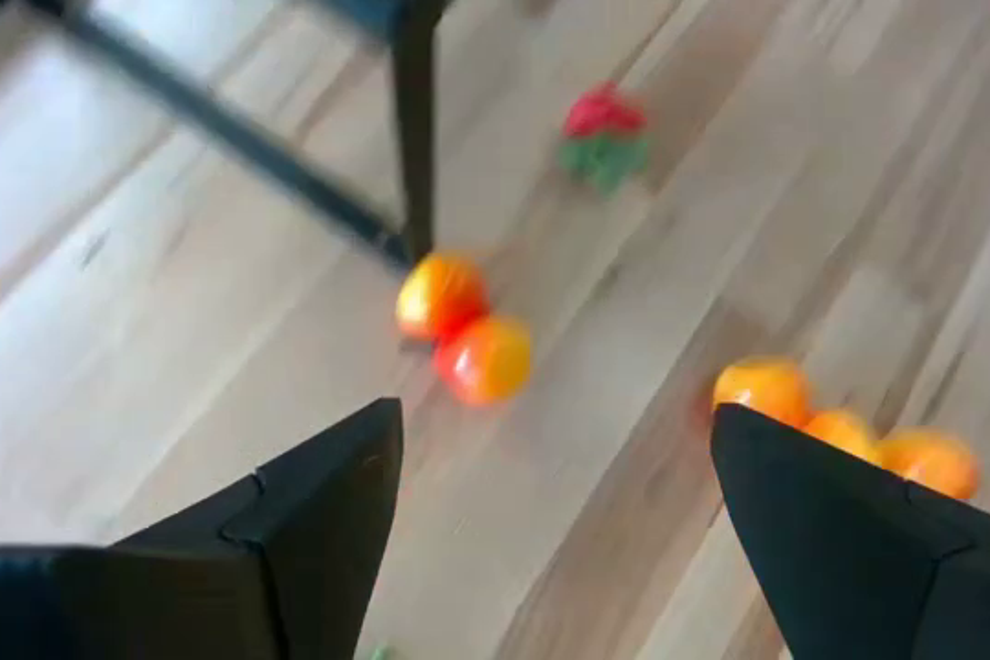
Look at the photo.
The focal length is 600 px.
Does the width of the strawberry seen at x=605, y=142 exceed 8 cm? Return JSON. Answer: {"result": false}
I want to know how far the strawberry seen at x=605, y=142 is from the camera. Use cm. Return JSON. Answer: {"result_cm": 23.5}
